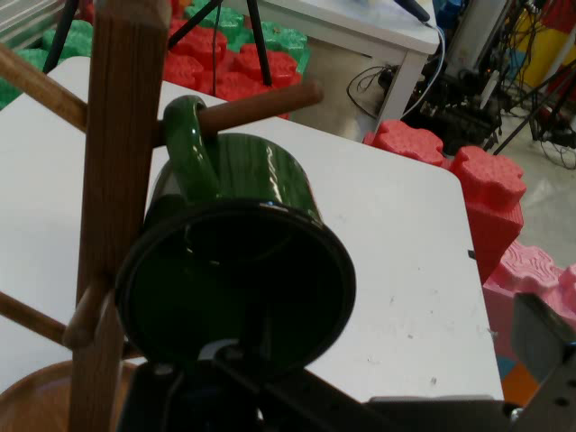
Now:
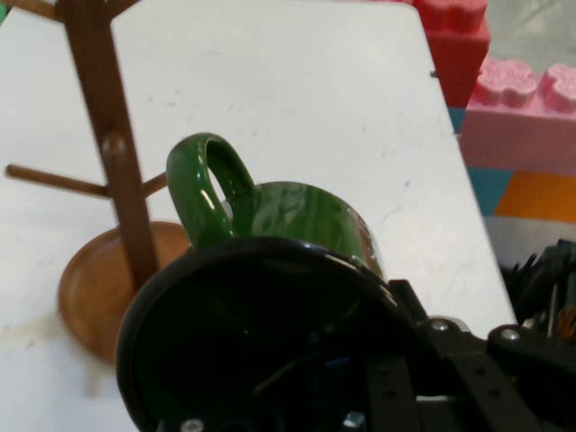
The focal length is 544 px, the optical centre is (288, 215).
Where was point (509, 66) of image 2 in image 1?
[532, 253]
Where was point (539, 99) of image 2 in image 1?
[557, 295]
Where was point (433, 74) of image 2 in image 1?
[471, 254]
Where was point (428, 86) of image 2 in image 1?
[465, 266]
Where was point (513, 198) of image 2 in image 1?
[510, 390]
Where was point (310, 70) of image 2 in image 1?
[341, 216]
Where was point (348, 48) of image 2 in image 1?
[384, 202]
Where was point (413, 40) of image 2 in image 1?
[453, 210]
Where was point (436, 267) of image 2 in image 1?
out of view
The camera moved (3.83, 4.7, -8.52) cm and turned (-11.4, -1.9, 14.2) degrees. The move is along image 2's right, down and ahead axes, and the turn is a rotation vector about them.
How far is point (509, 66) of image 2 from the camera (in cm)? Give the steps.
Same point in image 1: (532, 253)
Lens distortion: small
Without the rotation = (532, 253) rotated by (11.4, 1.9, -14.2) degrees = (547, 79)
Shift in x = 547 - 509 = 38 px
Pixels from centre = 547 - 288 = 259 px
Depth = (focal length * move right - pixels from centre * move ahead) / shift = (544 * 3.83 - 259 * (-8.52)) / 38 = (2083.52 - (-2206.68)) / 38 = 4290.2 / 38 = 112.9 cm
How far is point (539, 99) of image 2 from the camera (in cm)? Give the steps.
Same point in image 1: (557, 295)
Lens distortion: small
Without the rotation = (557, 295) rotated by (11.4, 1.9, -14.2) degrees = (579, 116)
Shift in x = 579 - 539 = 40 px
Pixels from centre = 579 - 288 = 291 px
Depth = (focal length * move right - pixels from centre * move ahead) / shift = (544 * 3.83 - 291 * (-8.52)) / 40 = (2083.52 - (-2479.32)) / 40 = 4562.84 / 40 = 114.1 cm
